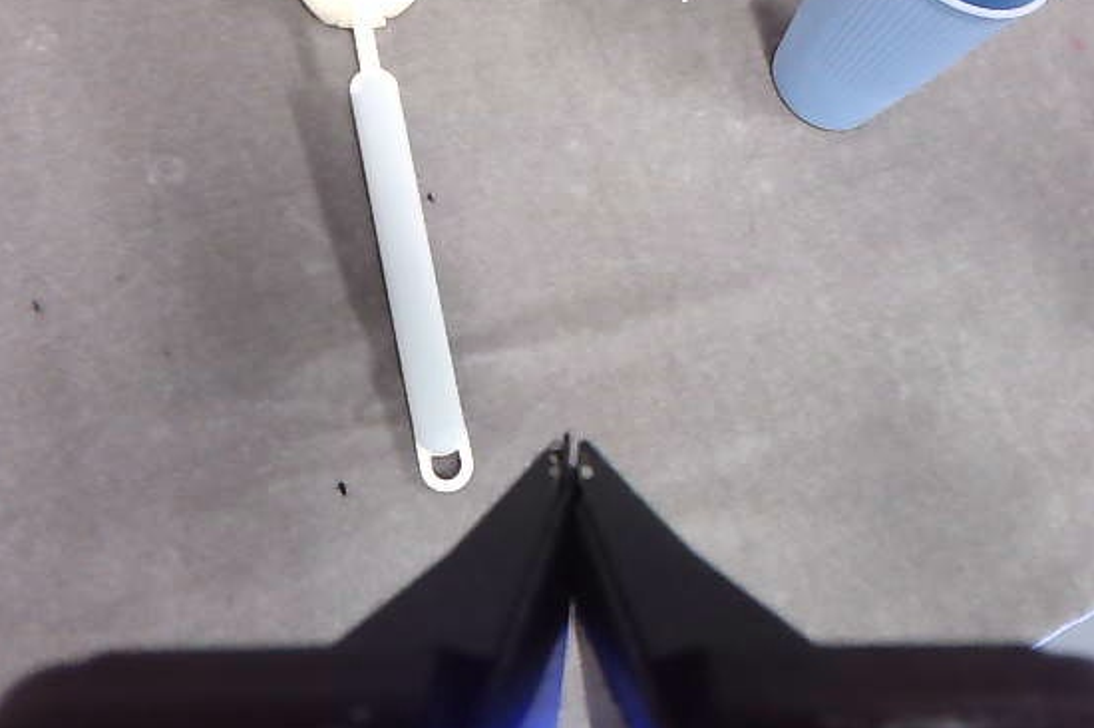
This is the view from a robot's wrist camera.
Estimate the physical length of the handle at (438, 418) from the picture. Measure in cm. 16.8
